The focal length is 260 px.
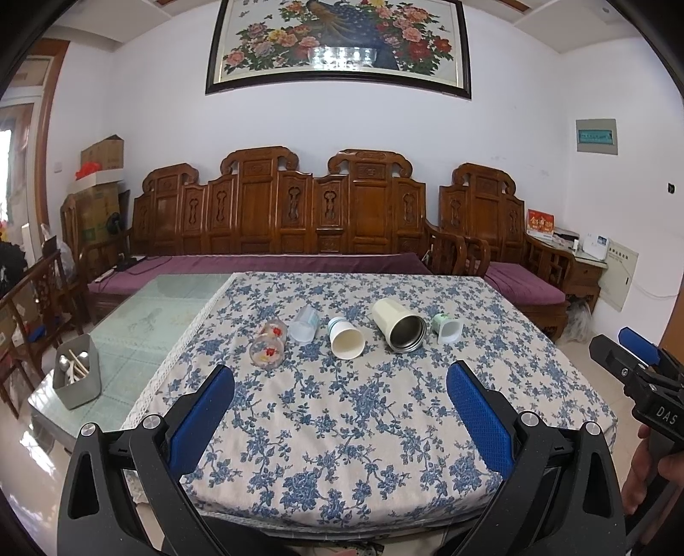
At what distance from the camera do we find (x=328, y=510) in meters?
0.243

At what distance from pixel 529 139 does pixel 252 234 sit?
212.8cm

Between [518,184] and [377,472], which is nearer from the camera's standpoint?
[377,472]

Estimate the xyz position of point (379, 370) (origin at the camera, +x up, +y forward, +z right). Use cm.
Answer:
(-15.7, 49.8, 7.5)

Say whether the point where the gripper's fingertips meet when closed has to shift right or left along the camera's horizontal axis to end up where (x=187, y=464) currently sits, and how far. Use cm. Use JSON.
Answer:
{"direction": "left", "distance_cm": 5.0}

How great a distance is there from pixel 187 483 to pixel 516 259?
6.632 feet

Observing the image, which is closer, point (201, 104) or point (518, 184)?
point (201, 104)

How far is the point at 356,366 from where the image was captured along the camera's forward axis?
511mm

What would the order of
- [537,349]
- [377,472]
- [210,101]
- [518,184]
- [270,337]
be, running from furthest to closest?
[518,184] > [210,101] > [537,349] > [270,337] > [377,472]

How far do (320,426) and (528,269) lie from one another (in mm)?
1752

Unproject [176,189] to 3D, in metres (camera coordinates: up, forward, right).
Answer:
(0.709, 1.473, -1.155)

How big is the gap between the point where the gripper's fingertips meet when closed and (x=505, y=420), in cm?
8.4

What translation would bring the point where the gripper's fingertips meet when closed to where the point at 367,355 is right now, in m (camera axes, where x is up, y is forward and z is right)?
(-0.102, 0.412, 0.056)

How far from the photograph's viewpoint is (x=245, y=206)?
4.987 feet

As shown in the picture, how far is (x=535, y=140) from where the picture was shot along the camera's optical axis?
4.414ft

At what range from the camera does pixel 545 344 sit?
54.9 cm

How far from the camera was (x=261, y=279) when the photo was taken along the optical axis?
2.944ft

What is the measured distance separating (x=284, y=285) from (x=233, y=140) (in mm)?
1237

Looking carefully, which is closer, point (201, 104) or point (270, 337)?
point (270, 337)

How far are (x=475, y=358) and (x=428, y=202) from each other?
1.315 metres

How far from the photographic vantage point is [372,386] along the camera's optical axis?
1.502ft

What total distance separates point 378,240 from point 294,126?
908 mm

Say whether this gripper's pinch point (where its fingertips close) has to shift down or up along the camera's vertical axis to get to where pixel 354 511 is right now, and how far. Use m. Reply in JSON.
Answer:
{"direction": "down", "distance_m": 0.242}

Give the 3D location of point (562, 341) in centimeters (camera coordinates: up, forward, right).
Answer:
(-32.1, 121.3, 141.3)

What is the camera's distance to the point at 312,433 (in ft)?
1.176

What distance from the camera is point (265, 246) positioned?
1.561m

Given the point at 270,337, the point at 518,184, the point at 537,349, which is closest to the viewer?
the point at 270,337
